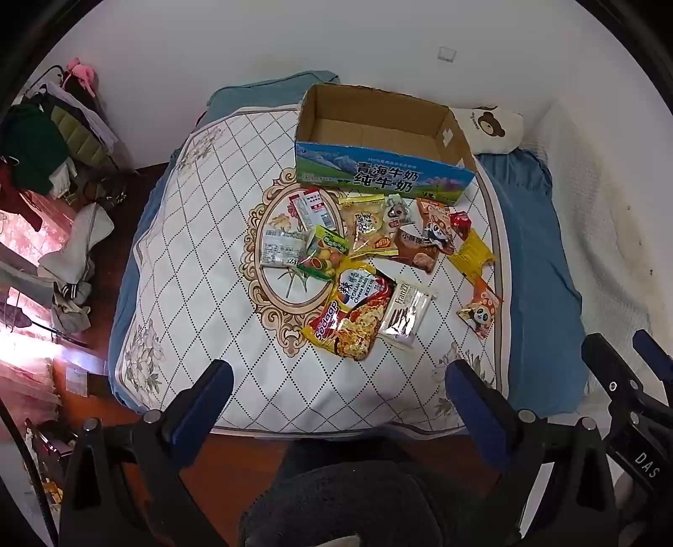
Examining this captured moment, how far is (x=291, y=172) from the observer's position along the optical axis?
0.348 metres

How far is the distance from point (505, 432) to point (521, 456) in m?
0.011

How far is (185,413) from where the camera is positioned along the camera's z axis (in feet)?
0.237

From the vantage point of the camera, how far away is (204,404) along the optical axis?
0.083 meters

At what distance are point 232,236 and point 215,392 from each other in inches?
10.58

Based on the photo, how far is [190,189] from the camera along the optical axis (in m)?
0.347

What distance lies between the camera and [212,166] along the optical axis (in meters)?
0.357

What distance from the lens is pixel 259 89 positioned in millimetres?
719

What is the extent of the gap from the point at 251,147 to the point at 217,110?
0.634 metres

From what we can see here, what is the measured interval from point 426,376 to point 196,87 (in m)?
1.240

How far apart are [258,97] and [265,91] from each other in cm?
3.9

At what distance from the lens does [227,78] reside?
0.697 m

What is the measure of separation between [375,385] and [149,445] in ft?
0.793

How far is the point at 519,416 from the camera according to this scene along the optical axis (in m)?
0.063

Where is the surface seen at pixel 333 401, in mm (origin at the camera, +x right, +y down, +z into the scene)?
(-7, 129, 265)

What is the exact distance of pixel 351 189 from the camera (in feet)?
1.104

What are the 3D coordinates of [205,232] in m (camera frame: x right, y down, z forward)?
(-0.188, -0.074, 0.320)

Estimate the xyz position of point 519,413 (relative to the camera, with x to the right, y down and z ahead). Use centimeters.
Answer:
(6.2, 4.4, 6.5)
